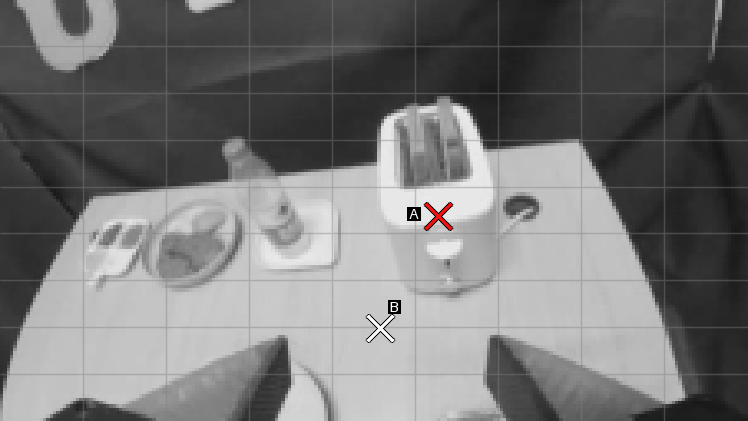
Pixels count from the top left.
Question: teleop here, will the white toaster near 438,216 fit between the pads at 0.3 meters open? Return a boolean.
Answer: true

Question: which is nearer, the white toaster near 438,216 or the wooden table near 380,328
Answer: the white toaster

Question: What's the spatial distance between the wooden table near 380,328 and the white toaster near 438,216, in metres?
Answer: around 0.201 meters

